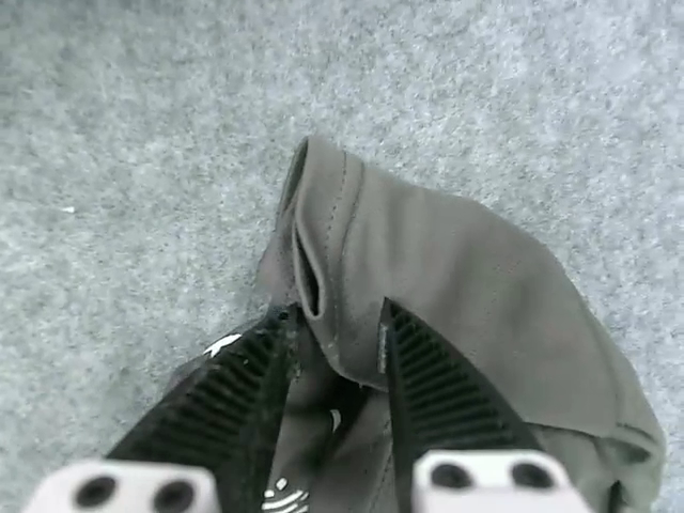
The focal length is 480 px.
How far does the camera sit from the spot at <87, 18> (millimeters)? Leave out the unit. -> 126
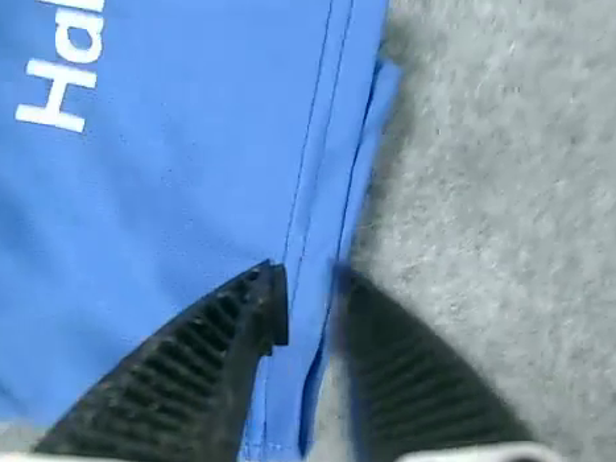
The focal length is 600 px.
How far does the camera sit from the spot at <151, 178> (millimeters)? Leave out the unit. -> 183
